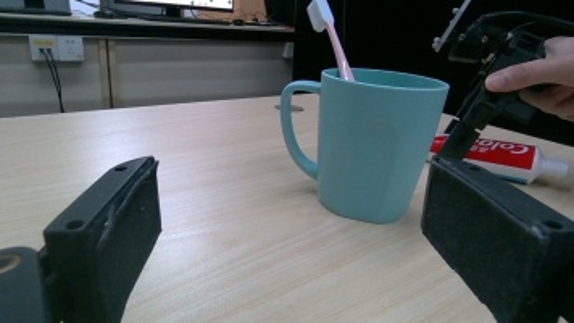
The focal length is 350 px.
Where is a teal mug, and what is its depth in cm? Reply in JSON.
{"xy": [378, 146], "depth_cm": 23.0}
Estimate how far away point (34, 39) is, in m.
1.176
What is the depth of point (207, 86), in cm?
165.5
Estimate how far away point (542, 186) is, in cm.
34.1
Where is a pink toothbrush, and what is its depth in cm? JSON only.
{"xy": [328, 23], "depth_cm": 28.5}
